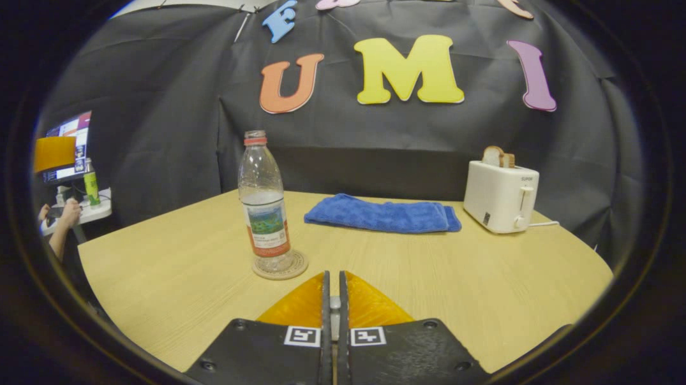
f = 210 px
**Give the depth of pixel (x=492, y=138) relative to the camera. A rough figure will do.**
About 53 cm.

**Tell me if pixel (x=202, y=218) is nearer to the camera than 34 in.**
Yes.

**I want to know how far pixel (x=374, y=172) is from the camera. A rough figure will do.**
About 75 cm.

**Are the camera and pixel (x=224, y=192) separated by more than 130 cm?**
No.

